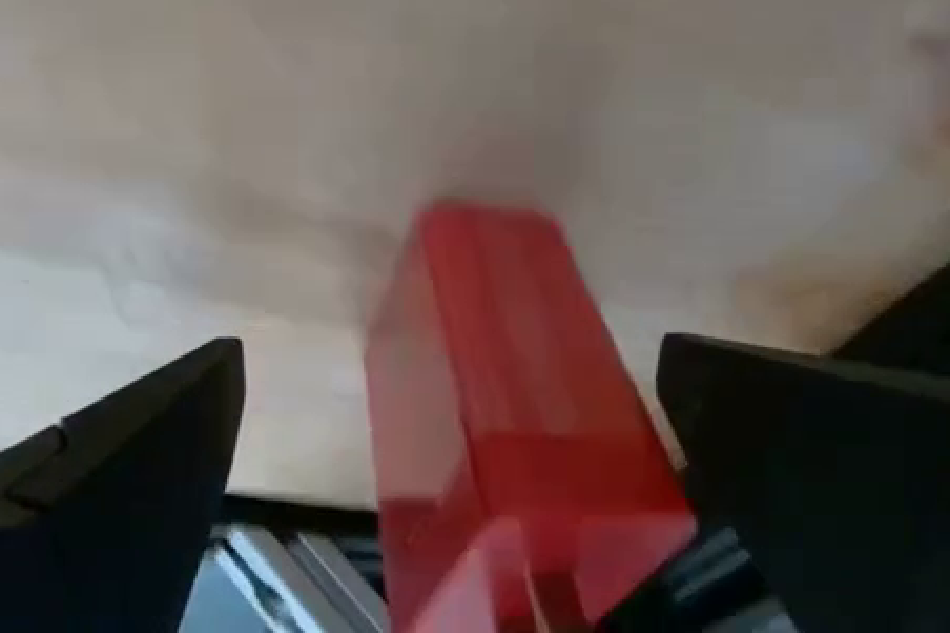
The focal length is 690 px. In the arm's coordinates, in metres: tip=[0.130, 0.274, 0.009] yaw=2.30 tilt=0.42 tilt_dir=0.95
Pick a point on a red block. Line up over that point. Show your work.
Red block: pixel (532, 499)
Spot straight below the gripper: (465, 370)
Offset right in the picture ≈ 0.002 m
Offset up in the picture ≈ 0.016 m, after correcting for the viewing angle (in raw pixels, the point is below the landing spot)
Picture right, in the arm's axes = (cos(yaw), sin(yaw)) = (cos(2.30), sin(2.30)) = (-0.666, 0.746)
Picture up, in the arm's axes = (-sin(yaw), cos(yaw)) = (-0.746, -0.666)
Move = offset right × picture right + offset up × picture up = 0.002 × (-0.666, 0.746) + 0.016 × (-0.746, -0.666) = (-0.013, -0.009) m
New position = tip + move = (0.130, 0.274) + (-0.013, -0.009) = (0.117, 0.265) m
Length of the move = √((-0.013)² + (-0.009)²) = 0.016 m
Already lined up (within 0.02 m)? 0.016 < 0.02, so yes
